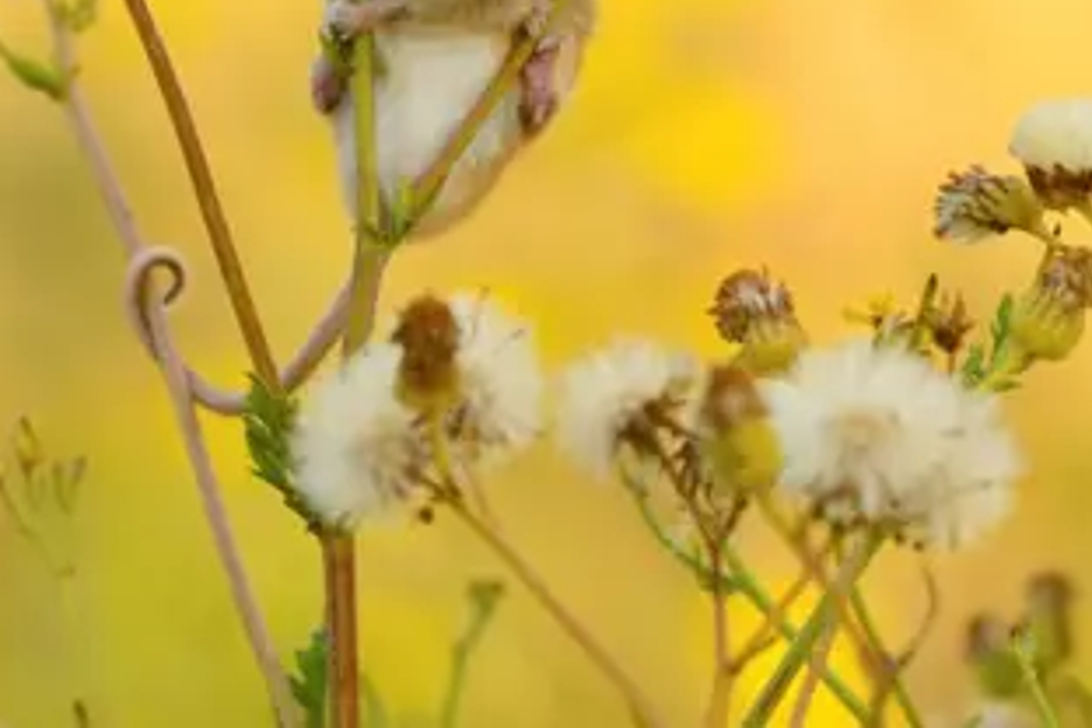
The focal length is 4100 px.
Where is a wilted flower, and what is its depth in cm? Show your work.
Location: (894, 442)
Endpoints: (764, 386), (1009, 498)
Span in the image = √((1009 − 764)² + (498 − 386)²) = 269 px
Actual span ≈ 2.3 cm
Depth = focal length × actual span ÷ span in the image = 4100 × 2.3 ÷ 269 = 35.1 cm
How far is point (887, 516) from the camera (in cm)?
34.6
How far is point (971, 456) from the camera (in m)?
0.35
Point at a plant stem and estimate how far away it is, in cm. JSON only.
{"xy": [159, 50], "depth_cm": 36.6}
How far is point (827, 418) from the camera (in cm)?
34.7
